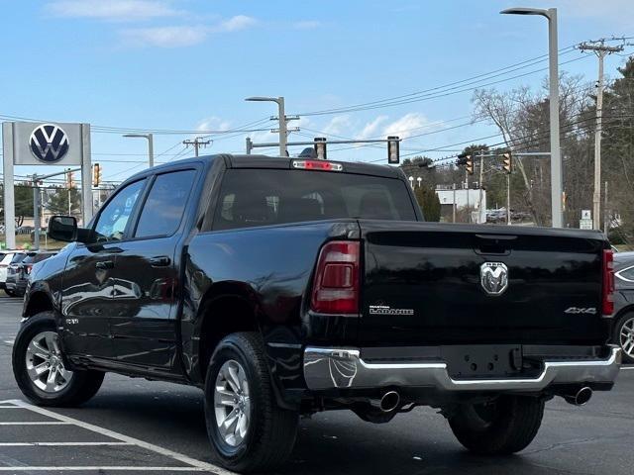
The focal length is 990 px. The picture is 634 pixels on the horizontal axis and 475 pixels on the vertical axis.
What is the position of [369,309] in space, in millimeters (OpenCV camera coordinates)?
(285, 393, 5430)

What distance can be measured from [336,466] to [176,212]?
2189mm

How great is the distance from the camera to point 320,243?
5.48 metres

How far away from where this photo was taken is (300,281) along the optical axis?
555cm

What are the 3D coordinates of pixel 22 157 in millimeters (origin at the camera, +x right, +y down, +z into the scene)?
(-13902, -3762, 46750)

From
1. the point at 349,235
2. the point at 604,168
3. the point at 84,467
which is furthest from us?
the point at 604,168

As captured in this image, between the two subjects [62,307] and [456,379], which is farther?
[62,307]

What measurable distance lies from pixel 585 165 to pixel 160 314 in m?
67.6

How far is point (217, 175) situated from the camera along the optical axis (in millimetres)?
7152

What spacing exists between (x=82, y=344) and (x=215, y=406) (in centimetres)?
224

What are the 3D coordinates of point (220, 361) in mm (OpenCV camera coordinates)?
(-611, 787, 6273)

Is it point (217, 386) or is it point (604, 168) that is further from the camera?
point (604, 168)

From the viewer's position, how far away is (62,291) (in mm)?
8531

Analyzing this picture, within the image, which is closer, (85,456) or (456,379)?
(456,379)

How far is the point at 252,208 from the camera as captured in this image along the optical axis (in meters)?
7.26

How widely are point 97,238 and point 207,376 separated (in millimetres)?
2407

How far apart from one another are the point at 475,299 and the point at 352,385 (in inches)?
37.5

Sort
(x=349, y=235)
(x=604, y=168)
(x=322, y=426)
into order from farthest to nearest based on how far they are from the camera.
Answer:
(x=604, y=168) > (x=322, y=426) > (x=349, y=235)

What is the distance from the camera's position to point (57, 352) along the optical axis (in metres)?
8.93

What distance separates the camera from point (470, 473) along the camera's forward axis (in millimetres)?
6461

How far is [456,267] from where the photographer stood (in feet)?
18.6

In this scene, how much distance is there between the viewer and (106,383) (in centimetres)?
1102

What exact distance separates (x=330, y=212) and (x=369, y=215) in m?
0.41
